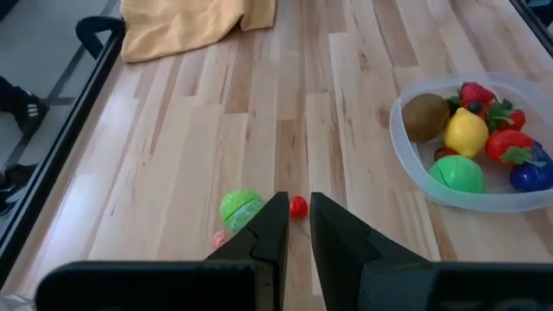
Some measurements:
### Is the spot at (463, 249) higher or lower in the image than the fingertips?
lower

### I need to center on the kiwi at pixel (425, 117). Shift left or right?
right

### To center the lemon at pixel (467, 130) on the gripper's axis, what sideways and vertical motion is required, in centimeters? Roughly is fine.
right by 20 centimeters, down by 2 centimeters

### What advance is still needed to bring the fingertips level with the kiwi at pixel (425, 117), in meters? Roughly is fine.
0.22 meters

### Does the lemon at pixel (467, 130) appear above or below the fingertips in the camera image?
above

